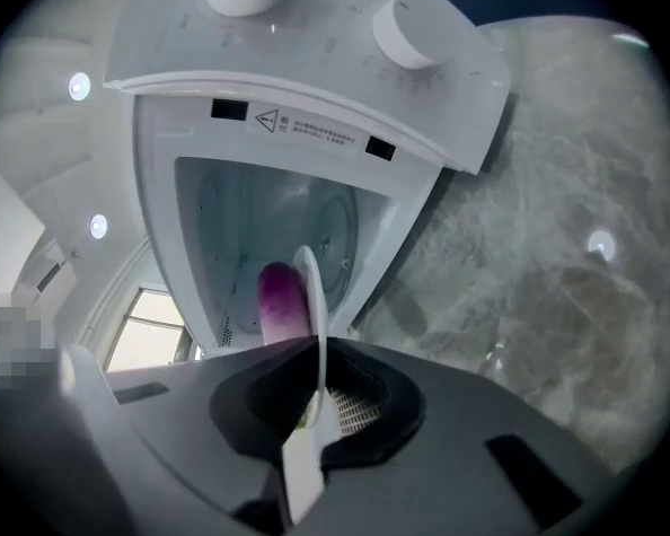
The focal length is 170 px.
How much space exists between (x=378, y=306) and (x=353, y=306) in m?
0.04

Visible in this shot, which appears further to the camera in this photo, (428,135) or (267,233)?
(267,233)

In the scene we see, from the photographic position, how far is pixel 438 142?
3.66 inches

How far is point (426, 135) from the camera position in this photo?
89 mm

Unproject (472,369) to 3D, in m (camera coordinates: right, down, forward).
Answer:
(0.115, 0.087, 0.112)

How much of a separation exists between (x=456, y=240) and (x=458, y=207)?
3.3 cm

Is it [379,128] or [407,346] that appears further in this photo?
[407,346]

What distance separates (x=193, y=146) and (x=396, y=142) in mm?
133

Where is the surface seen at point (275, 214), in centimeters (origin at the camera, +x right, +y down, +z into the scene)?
(-13.5, -12.0, 36.4)

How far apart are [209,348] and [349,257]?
25.6cm

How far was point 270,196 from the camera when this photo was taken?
0.34m

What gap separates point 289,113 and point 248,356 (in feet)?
0.44

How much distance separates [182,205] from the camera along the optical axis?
9.8 centimetres

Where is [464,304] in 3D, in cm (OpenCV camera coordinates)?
(11.3, 3.3, 12.9)

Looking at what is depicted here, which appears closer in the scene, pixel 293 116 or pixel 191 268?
pixel 293 116

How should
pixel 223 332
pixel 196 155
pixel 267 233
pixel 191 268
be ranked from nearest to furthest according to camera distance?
pixel 196 155
pixel 191 268
pixel 223 332
pixel 267 233

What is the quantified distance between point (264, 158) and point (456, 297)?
0.19 m

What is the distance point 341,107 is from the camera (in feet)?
0.23

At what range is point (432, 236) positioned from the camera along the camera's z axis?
165 millimetres

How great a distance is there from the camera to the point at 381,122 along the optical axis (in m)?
0.08

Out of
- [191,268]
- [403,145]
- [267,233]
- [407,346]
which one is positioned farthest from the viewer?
[267,233]

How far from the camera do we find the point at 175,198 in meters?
0.09

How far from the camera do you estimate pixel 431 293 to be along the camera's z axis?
163mm
